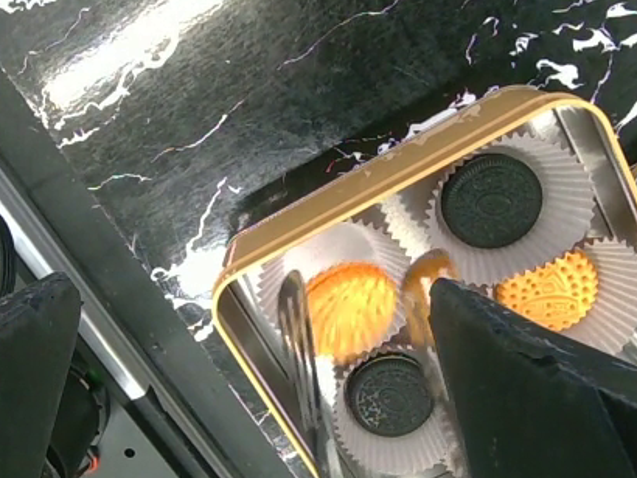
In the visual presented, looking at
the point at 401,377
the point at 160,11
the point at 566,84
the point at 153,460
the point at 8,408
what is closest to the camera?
the point at 8,408

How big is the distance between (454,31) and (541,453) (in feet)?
0.753

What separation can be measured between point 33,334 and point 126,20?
0.202 meters

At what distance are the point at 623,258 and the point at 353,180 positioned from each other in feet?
0.436

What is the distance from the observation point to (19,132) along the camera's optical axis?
302 mm

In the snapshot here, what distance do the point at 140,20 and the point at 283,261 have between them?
0.135 m

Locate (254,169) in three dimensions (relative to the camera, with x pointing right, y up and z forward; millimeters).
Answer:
(-33, 35, 300)

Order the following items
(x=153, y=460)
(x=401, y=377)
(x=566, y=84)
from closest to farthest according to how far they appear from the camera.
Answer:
1. (x=566, y=84)
2. (x=401, y=377)
3. (x=153, y=460)

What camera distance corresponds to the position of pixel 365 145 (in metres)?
0.299

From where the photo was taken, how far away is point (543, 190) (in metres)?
0.292

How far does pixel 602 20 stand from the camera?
0.286 meters

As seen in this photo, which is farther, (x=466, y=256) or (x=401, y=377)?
(x=401, y=377)

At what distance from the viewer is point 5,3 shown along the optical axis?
26.8 centimetres

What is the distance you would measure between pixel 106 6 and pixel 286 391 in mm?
210

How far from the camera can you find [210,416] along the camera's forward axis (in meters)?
0.360

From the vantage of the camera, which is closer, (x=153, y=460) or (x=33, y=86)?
(x=33, y=86)

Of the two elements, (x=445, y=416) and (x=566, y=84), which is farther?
(x=445, y=416)

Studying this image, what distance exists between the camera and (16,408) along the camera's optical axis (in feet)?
0.359

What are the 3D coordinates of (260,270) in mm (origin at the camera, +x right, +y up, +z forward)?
(-31, -16, 316)

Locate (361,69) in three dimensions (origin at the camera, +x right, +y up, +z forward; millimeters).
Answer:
(20, 81, 287)

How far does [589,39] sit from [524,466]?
0.245 m

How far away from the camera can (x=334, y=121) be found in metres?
0.295

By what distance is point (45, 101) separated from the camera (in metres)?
0.283
